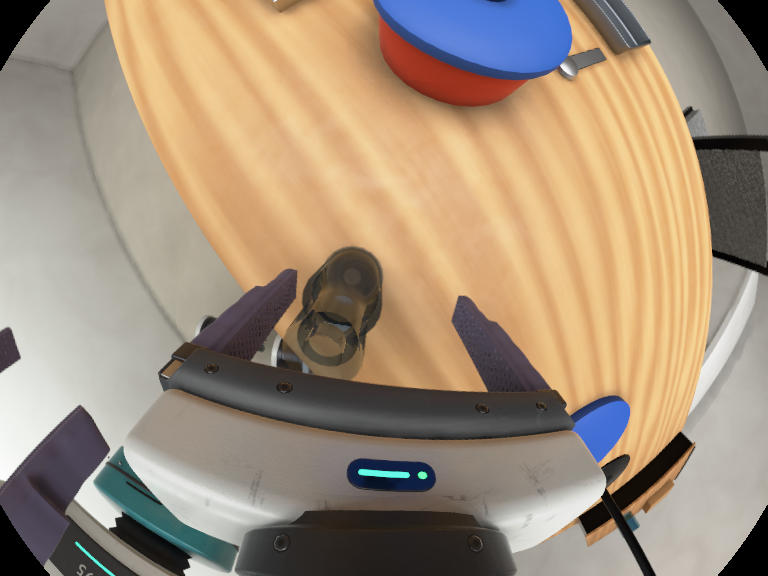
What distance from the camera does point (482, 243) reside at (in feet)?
0.92

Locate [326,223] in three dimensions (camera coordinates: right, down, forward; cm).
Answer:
(-6.1, -6.9, 27.4)

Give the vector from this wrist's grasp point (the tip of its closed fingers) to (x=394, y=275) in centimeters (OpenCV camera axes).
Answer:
(1.7, -2.0, 8.3)

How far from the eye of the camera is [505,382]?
0.12 meters

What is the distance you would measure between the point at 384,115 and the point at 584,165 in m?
0.26

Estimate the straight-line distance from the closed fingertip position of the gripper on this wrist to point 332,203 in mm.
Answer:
123

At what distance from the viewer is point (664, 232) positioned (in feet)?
0.89

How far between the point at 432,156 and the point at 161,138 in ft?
1.18

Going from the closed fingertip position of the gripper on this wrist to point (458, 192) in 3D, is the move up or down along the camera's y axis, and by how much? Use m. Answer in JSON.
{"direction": "up", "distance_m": 0.109}

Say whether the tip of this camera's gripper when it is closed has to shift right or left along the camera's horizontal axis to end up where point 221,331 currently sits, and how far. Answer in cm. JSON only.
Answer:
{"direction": "left", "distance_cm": 6.6}

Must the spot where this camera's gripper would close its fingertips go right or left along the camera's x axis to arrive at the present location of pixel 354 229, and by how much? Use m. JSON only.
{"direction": "left", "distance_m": 0.026}

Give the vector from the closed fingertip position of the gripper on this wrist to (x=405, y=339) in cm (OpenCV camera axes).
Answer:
(3.1, 5.5, 10.6)

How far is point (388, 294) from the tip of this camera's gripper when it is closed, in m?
0.09

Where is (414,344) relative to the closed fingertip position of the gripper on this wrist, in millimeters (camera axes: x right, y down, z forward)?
(43, 62, 108)

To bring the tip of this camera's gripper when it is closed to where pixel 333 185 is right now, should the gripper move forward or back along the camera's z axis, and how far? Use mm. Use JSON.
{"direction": "forward", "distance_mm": 54}

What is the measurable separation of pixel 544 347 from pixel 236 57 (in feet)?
1.87

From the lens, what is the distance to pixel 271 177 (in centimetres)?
25.7

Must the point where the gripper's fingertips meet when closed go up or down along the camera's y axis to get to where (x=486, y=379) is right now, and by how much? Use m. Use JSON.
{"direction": "down", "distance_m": 0.045}

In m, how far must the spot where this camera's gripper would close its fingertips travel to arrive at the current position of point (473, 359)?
0.09

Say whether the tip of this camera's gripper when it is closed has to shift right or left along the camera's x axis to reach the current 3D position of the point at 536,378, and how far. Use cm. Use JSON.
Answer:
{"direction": "right", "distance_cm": 7.8}
